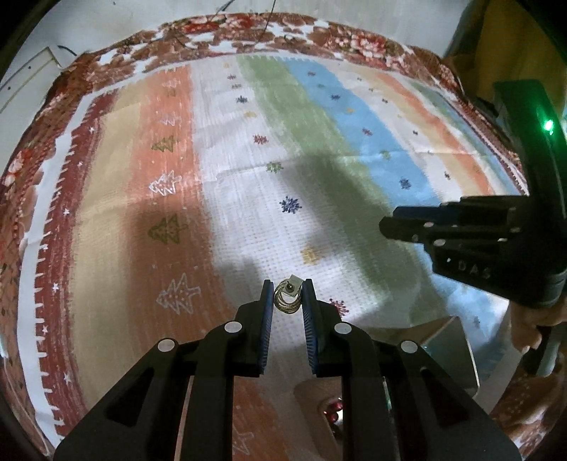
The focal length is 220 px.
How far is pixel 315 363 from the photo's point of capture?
6.6 cm

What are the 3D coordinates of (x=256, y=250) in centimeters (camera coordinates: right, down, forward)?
(-3.0, 1.5, 20.7)

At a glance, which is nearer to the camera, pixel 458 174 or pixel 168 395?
pixel 168 395

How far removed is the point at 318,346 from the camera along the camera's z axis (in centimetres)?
7.1

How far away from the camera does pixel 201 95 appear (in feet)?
1.030

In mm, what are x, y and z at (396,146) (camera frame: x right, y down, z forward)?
(194, -155, 331)

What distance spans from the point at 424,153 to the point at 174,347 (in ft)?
1.516

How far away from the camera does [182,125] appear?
0.892 ft

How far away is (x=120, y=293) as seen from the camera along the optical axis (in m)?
0.159

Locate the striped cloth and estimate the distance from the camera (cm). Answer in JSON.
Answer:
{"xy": [247, 198], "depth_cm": 23.2}

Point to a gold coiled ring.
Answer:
(288, 301)

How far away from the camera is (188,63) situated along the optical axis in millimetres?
377

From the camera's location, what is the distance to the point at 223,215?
0.717ft

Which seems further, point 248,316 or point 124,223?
point 124,223

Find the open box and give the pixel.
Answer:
(442, 350)

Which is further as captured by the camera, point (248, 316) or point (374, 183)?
point (374, 183)

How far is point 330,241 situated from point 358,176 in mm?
114

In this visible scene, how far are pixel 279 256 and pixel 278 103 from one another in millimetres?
279

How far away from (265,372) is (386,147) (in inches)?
14.33

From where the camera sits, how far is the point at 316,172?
26.7cm
